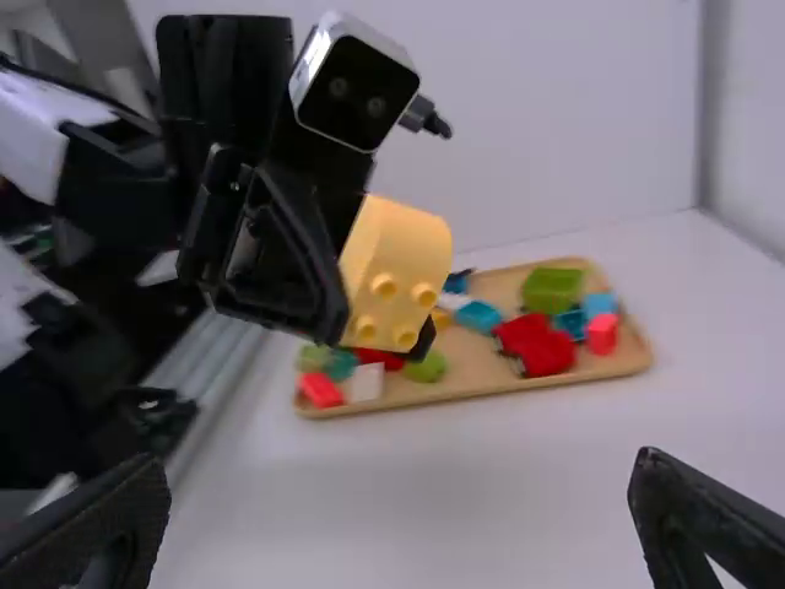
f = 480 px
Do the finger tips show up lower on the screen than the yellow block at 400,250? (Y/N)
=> Y
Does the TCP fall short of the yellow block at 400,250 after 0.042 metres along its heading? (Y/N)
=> Y
